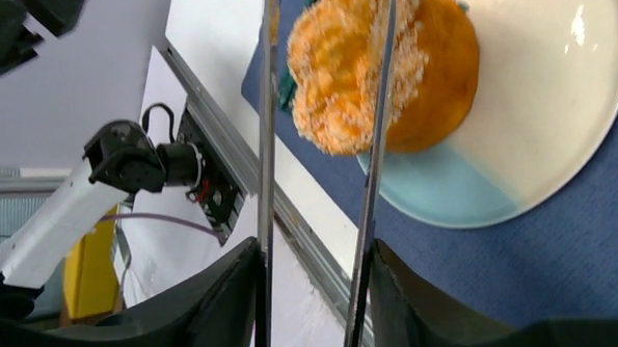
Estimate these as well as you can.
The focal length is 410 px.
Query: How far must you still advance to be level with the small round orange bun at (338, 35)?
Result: 16.7 cm
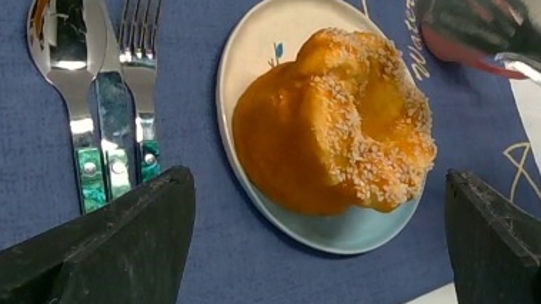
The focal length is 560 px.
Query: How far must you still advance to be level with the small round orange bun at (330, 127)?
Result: 12.1 cm
